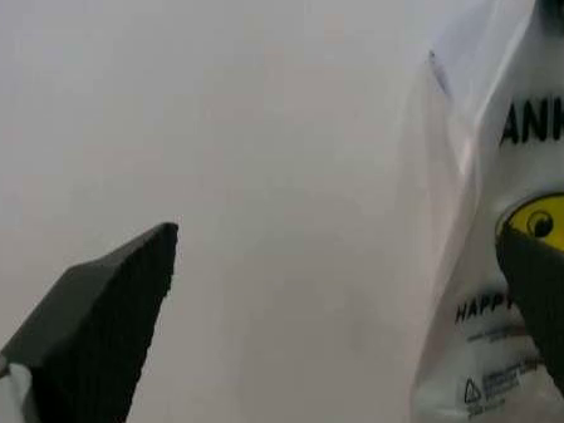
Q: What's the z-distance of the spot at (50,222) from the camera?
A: Roughly 38.6 centimetres from the viewpoint.
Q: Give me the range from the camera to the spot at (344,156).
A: I'd say 38.4 centimetres.
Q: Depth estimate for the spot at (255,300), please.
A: Around 40.6 centimetres.
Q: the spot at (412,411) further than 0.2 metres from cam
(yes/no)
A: yes
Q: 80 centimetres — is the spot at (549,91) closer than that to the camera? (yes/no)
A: yes
